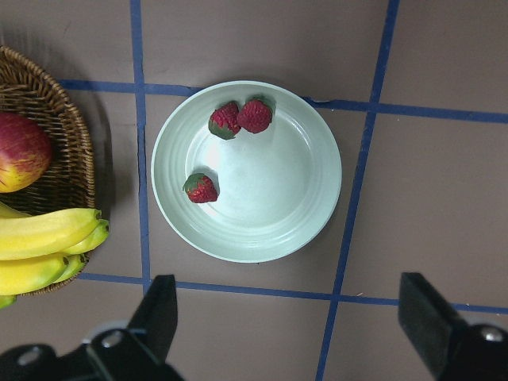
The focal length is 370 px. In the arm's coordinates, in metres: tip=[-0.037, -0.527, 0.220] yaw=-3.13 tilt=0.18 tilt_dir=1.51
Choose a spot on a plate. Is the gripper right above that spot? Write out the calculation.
Plate: at (275, 176)
Spot straight below the gripper: (279, 138)
Offset right in the image ~ -0.003 m
Offset up in the image ~ -0.043 m
Image right, in the arm's axes = (cos(yaw), sin(yaw)) = (cos(-3.13), sin(-3.13)) = (-1.000, -0.012)
Image up, in the arm's axes = (-sin(yaw), cos(yaw)) = (0.012, -1.000)
Move = offset right * image right + offset up * image up = -0.003 * (-1.000, -0.012) + (-0.043) * (0.012, -1.000) = (0.002, 0.043) m
Target = tip + move = (-0.037, -0.527) + (0.002, 0.043) = (-0.035, -0.484) m
Distance to move = sqrt(0.002**2 + 0.043**2) = 0.043 m
Lined up (within 0.02 m)? 0.043 >= 0.02, so no
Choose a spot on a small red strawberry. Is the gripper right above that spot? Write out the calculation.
Small red strawberry: at (198, 186)
Spot straight below the gripper: (279, 138)
Offset right in the image ~ -0.084 m
Offset up in the image ~ -0.044 m
Image right, in the arm's axes = (cos(yaw), sin(yaw)) = (cos(-3.13), sin(-3.13)) = (-1.000, -0.012)
Image up, in the arm's axes = (-sin(yaw), cos(yaw)) = (0.012, -1.000)
Move = offset right * image right + offset up * image up = -0.084 * (-1.000, -0.012) + (-0.044) * (0.012, -1.000) = (0.083, 0.045) m
Target = tip + move = (-0.037, -0.527) + (0.083, 0.045) = (0.046, -0.482) m
Distance to move = sqrt(0.083**2 + 0.045**2) = 0.094 m
Lined up (within 0.02 m)? 0.094 >= 0.02, so no
